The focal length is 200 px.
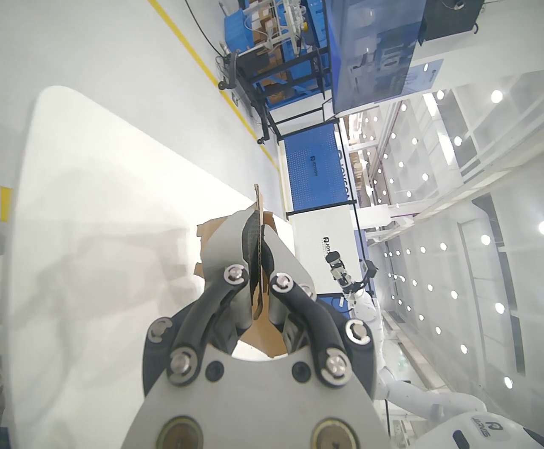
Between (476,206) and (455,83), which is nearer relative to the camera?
(455,83)

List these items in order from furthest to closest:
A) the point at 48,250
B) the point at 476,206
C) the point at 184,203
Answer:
1. the point at 476,206
2. the point at 184,203
3. the point at 48,250

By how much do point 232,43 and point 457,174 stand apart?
4747 mm

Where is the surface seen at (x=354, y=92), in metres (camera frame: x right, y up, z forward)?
(1.075, 1.546, 2.231)

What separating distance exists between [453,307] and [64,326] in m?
7.32

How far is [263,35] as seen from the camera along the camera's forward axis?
2308 mm

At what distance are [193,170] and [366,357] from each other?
0.34 m

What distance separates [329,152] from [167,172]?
3782 mm

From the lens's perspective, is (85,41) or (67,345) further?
(85,41)

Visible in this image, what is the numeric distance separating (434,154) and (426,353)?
5446 millimetres

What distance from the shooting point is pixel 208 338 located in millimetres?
69

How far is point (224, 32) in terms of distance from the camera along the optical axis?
88.79 inches

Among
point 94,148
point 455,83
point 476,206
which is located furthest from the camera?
point 476,206

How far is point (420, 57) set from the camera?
7.368 feet

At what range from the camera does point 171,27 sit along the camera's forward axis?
4.329 feet

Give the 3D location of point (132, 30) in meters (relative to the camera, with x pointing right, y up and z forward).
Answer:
(-0.680, 1.057, 0.989)

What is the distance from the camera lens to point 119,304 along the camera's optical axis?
0.20m

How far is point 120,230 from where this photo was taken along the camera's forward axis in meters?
0.21

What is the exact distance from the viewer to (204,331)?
68 mm

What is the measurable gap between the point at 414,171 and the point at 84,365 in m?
6.61

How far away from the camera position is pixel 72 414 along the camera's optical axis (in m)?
0.14

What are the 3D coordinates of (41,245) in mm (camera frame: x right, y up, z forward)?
(-169, -13, 146)

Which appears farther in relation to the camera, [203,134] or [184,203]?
[203,134]
